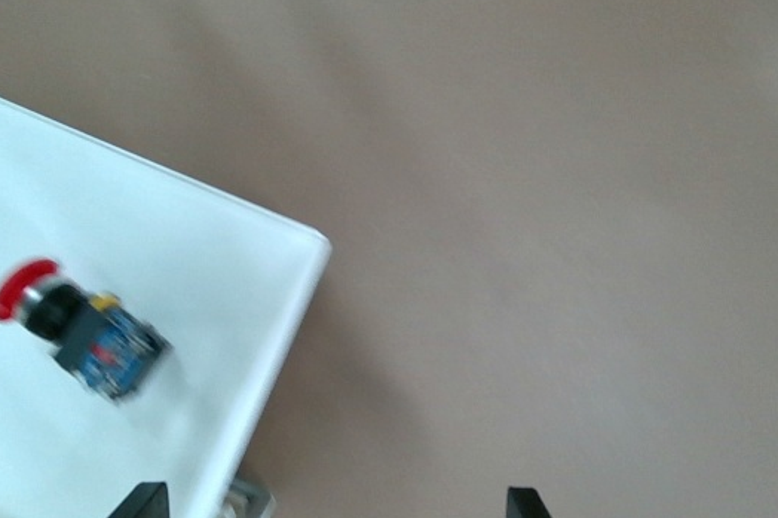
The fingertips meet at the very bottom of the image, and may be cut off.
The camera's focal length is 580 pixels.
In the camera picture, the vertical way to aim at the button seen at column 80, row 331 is up.
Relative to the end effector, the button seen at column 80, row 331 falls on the left.
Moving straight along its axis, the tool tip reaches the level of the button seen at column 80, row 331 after 0.12 metres.
